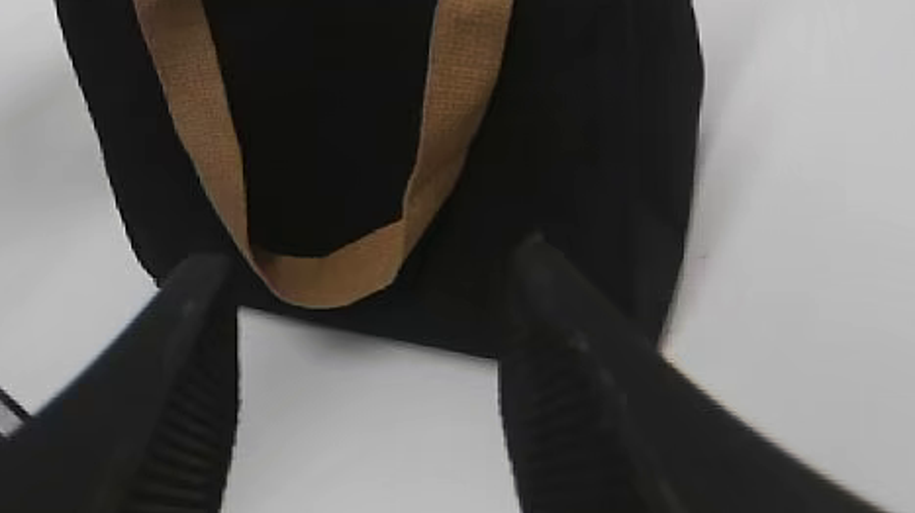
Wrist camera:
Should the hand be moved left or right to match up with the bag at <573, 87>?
Right.
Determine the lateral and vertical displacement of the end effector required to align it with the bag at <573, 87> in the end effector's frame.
Right: 7.6cm, down: 5.6cm.
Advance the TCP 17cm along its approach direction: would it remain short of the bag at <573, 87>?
Yes.
